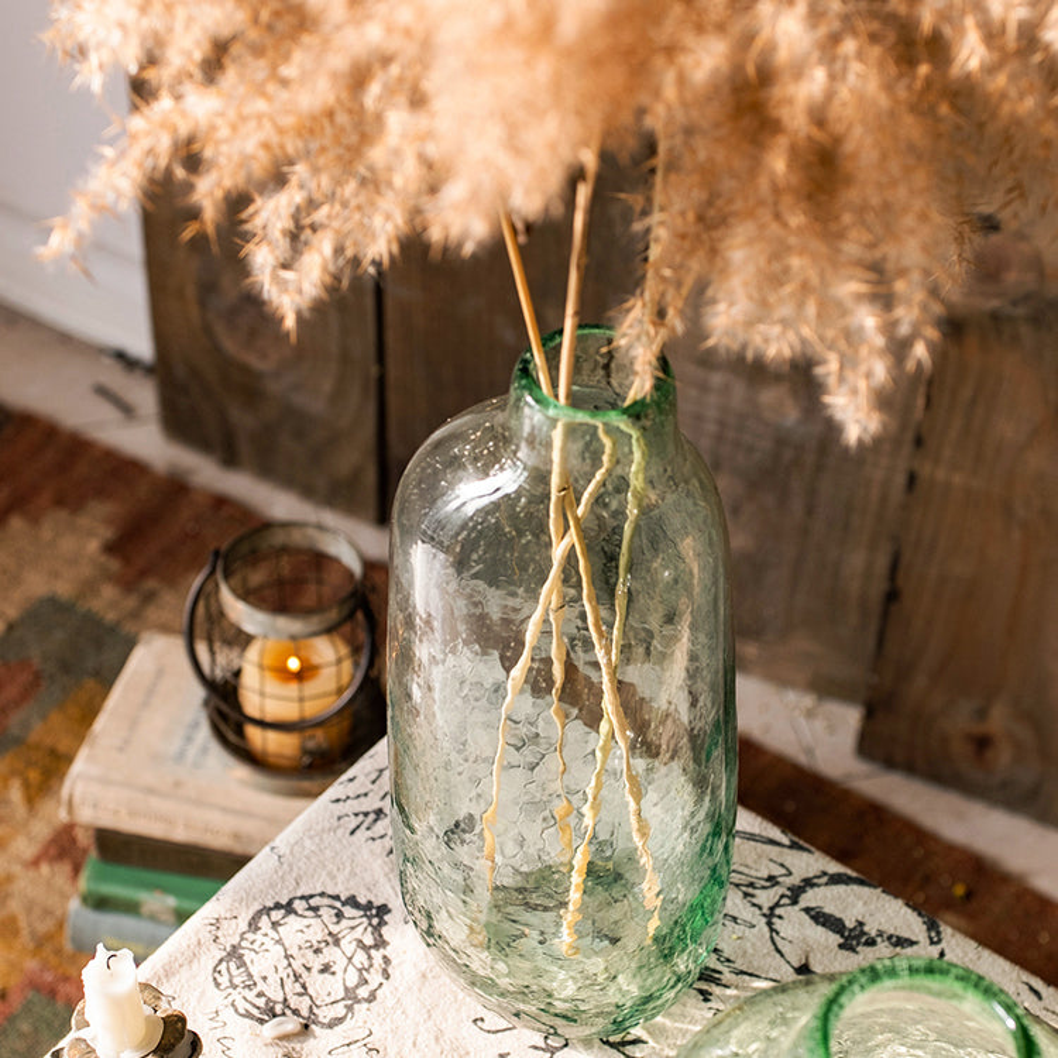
| the green book at 144,890 depth (feet) | 4.5 |
| farthest of the clear glass vase at 563,700 and the candle holder at 285,653 | candle holder |
| the surface at 274,371 behind the lit candle inside lantern at 294,694 (depth) (feet) | 1.1 |
| the surface at 1006,897/the surface at 618,439 farther from lens | surface at 1006,897 |
| direct distance the candle holder at 285,653–the clear glass vase at 563,700 (feet) | 1.2 |
| distance from the green book at 144,890 to the lit candle inside lantern at 294,694 (feet) | 0.6 |
